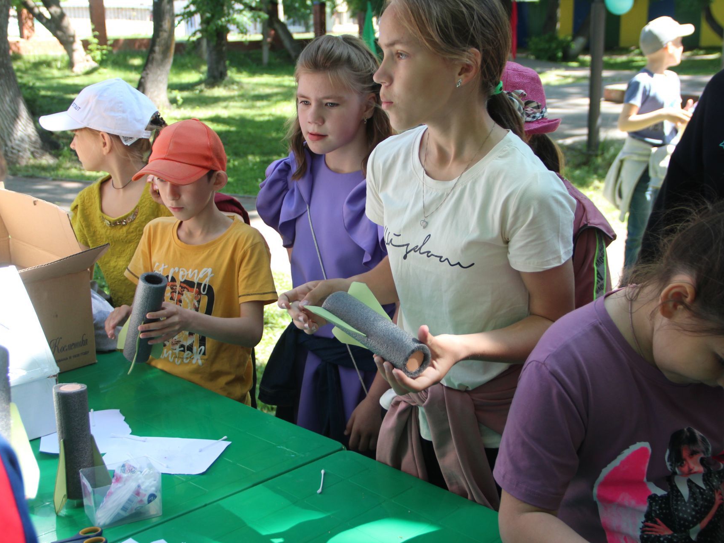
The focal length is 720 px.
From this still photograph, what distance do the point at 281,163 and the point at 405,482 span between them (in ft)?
4.17

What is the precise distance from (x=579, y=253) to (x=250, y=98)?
596 inches

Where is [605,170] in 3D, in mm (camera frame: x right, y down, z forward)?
(2916, -1212, 8576)

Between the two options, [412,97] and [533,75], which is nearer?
[412,97]

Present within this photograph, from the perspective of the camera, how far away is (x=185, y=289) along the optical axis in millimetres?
2348

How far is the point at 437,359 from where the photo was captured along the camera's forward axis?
56.7 inches

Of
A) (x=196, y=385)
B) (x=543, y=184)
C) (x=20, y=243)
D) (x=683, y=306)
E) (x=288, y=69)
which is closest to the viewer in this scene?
(x=683, y=306)

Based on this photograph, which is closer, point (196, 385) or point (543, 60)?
point (196, 385)

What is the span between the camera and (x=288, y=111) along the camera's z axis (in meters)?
14.4

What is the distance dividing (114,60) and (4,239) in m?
21.1

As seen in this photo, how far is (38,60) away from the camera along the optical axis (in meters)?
22.2

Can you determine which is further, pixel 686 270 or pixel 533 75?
pixel 533 75

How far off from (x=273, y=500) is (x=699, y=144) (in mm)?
1750

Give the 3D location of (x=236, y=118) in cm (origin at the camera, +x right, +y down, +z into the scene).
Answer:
(-234, -284, 1334)

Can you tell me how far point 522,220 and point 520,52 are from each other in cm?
2565

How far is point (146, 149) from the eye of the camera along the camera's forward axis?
9.42 feet

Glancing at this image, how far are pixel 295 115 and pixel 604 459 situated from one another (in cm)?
156

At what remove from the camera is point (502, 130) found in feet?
5.46

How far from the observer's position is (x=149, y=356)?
2111 mm

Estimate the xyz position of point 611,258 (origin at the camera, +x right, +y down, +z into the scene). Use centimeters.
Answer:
(198, -10, 567)

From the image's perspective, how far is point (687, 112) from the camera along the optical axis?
16.7ft

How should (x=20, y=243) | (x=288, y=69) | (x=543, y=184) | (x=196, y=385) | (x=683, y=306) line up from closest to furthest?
(x=683, y=306) < (x=543, y=184) < (x=196, y=385) < (x=20, y=243) < (x=288, y=69)

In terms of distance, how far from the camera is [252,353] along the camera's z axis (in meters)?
2.50
